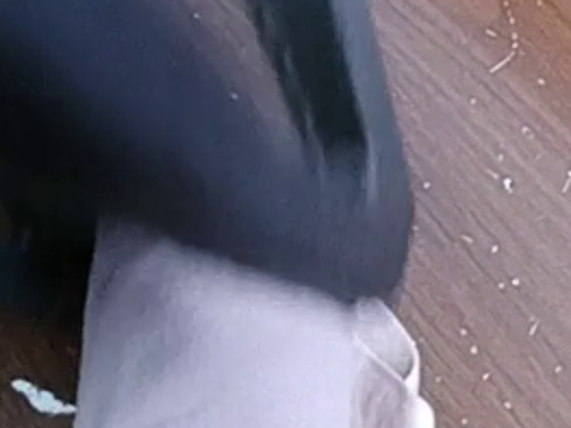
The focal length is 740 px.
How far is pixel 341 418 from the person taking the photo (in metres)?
0.102

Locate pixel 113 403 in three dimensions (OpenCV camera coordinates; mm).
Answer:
(-21, 24, 90)

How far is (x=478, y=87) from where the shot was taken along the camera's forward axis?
19.9cm

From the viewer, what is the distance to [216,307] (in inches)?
3.76

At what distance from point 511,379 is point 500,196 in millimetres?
48

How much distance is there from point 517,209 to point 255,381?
109 millimetres

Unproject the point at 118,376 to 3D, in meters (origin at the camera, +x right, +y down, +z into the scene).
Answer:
(-0.021, 0.021, 0.091)

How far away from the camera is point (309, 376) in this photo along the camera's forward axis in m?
0.099

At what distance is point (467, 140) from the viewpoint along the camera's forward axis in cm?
18.7

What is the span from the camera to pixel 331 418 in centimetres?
10.0

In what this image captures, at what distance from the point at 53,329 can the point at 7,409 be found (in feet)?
0.055

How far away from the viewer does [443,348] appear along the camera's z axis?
15.3cm

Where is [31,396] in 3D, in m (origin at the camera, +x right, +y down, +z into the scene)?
(-0.042, 0.031, 0.117)

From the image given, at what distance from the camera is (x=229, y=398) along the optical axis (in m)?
0.092

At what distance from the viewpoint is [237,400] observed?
0.092 metres

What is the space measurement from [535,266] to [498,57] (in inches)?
2.67
